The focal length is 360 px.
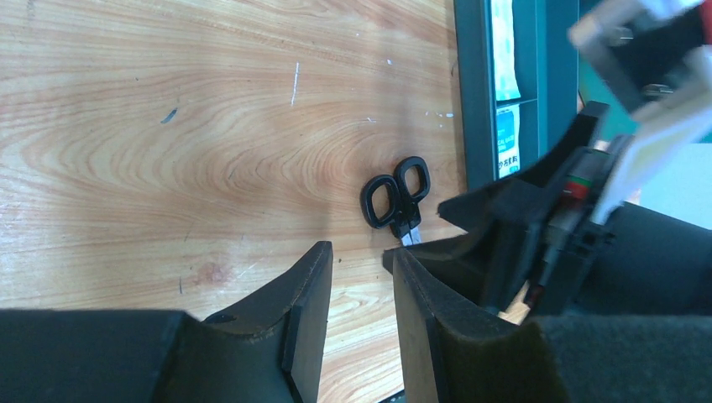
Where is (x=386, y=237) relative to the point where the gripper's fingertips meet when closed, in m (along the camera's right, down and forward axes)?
(0.017, 0.003, 0.098)

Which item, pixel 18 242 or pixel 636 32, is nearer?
pixel 636 32

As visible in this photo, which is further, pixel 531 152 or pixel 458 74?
pixel 531 152

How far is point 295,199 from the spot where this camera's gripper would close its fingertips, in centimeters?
6.4

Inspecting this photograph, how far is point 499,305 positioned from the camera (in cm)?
14.4

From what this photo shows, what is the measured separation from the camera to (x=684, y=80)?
0.344ft

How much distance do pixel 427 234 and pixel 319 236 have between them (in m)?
0.098

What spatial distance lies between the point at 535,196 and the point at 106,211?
165 millimetres

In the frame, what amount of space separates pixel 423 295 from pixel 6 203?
0.476 feet

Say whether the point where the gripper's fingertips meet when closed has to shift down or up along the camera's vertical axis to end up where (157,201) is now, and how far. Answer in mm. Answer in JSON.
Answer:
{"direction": "up", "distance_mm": 20}

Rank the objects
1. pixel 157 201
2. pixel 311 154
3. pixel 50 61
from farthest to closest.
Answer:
pixel 311 154 → pixel 157 201 → pixel 50 61

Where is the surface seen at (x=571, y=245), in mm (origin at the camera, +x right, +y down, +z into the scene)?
(77, 15, 132)

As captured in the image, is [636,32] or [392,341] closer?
[636,32]

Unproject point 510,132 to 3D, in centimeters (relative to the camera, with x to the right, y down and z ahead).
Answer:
(12.6, -6.2, 30.8)

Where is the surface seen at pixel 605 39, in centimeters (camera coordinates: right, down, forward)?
(7.4, -5.0, 10.9)

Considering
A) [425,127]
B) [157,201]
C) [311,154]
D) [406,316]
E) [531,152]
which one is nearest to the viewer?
[406,316]

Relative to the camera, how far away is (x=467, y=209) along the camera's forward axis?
0.797 feet

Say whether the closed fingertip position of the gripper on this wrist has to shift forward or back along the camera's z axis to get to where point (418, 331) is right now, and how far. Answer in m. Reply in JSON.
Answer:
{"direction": "back", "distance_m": 0.073}

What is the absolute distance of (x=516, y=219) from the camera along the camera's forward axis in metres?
0.123

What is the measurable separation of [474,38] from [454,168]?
9.5 centimetres

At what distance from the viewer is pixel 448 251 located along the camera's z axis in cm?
17.3

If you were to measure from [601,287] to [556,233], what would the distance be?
0.035 m

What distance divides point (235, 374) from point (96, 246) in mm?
129

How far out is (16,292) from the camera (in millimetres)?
129

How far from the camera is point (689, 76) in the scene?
0.104m

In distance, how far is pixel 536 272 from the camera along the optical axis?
148 mm

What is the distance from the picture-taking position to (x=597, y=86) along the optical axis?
15.82 inches
